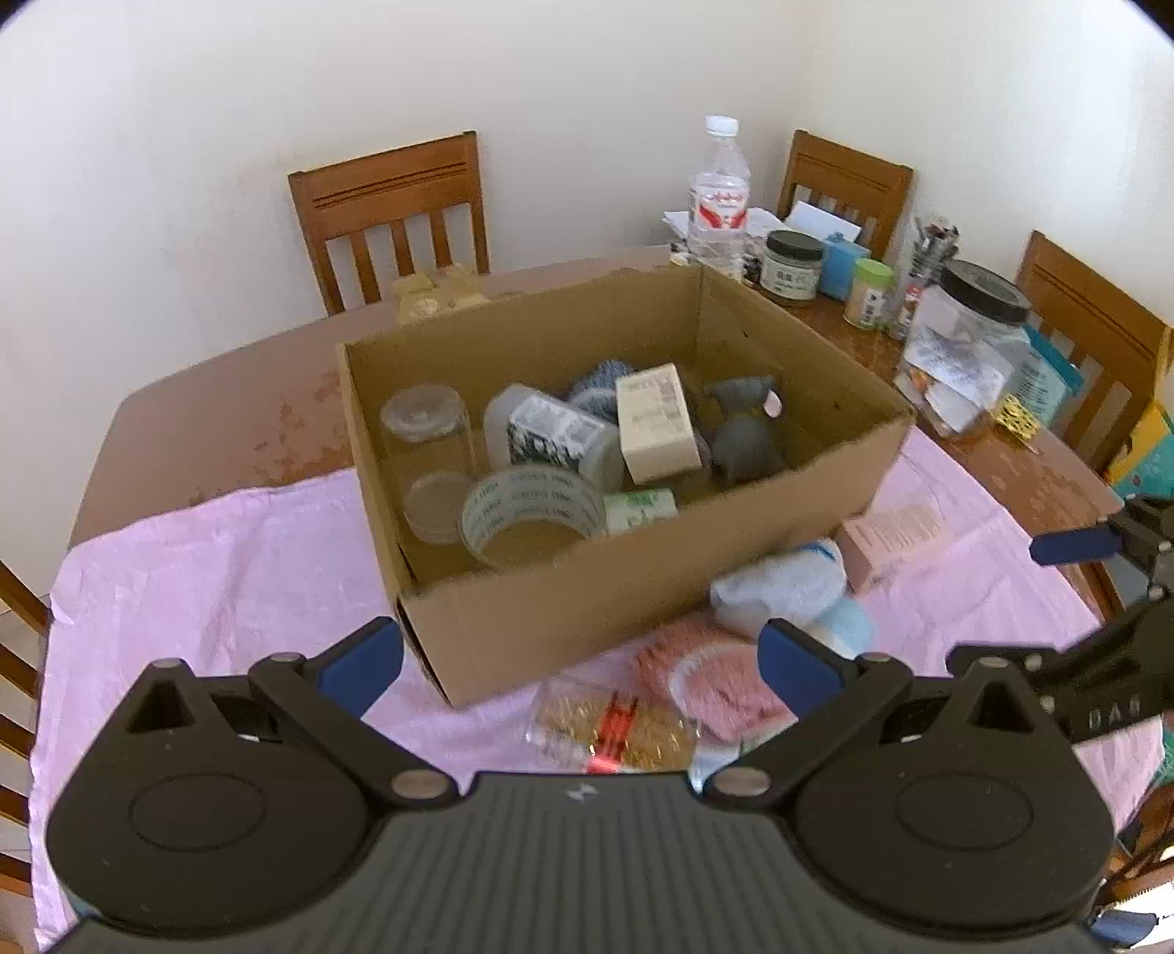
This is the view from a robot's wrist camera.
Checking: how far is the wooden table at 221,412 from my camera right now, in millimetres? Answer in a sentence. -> The distance from the camera to the wooden table at 221,412 is 467mm.
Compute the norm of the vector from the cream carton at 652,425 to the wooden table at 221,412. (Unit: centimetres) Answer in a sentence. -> Taking depth into account, the cream carton at 652,425 and the wooden table at 221,412 are 44.0cm apart.
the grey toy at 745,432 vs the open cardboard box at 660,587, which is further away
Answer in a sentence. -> Between the grey toy at 745,432 and the open cardboard box at 660,587, the greater distance from the camera belongs to the grey toy.
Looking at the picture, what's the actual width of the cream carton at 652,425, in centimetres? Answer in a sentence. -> The breadth of the cream carton at 652,425 is about 4.1cm.
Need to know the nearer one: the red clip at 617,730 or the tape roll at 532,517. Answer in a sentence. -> Of the red clip at 617,730 and the tape roll at 532,517, nearest the camera position is the red clip.
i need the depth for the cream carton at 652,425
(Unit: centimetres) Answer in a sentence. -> From the lens, the cream carton at 652,425 is about 30.8cm away.
